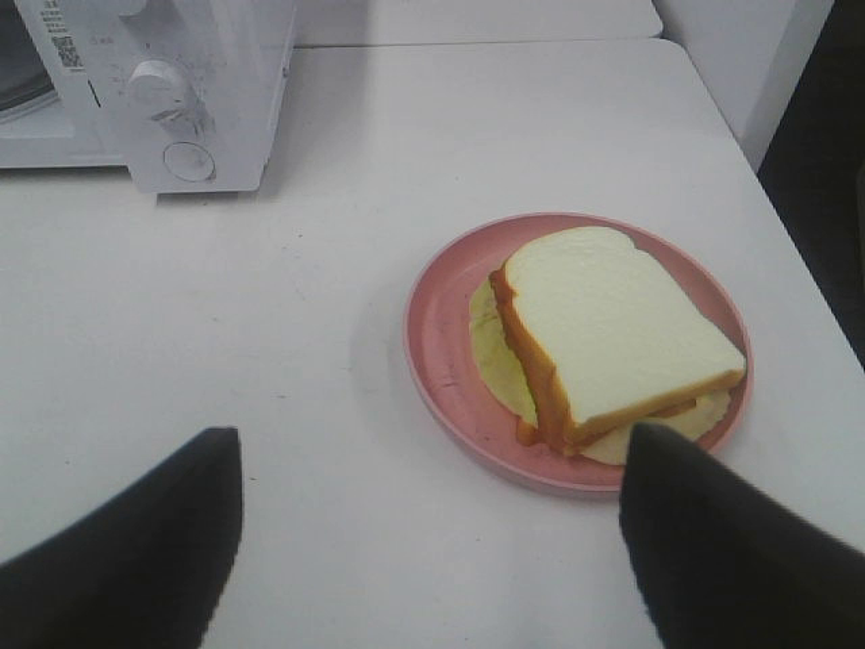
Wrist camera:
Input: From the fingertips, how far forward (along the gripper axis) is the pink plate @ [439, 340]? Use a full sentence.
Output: The pink plate @ [439, 340] lies ahead of the gripper tips, along the gripper axis, by 30.2 centimeters.
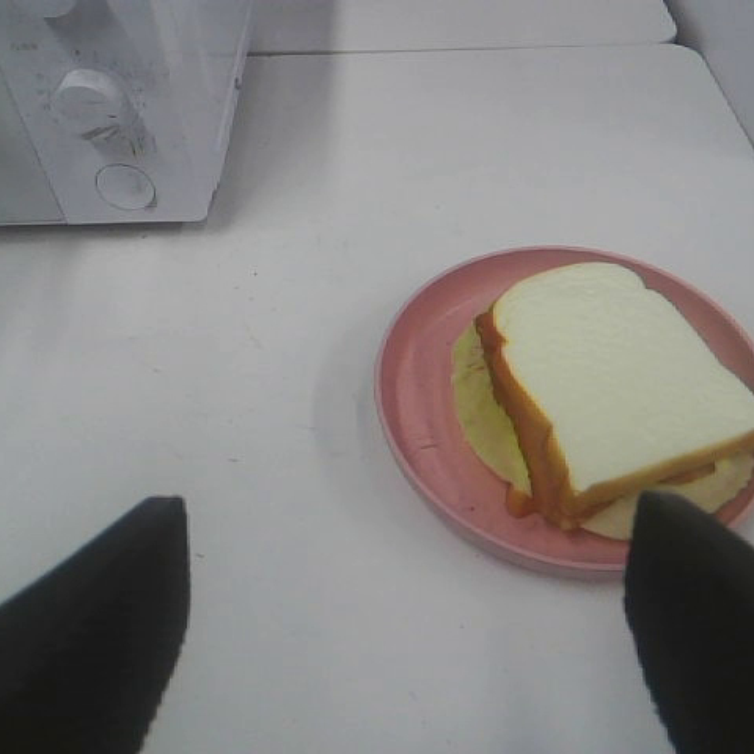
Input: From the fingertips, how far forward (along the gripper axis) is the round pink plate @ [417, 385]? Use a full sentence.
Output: The round pink plate @ [417, 385] lies ahead of the gripper tips, along the gripper axis, by 30.7 centimeters.
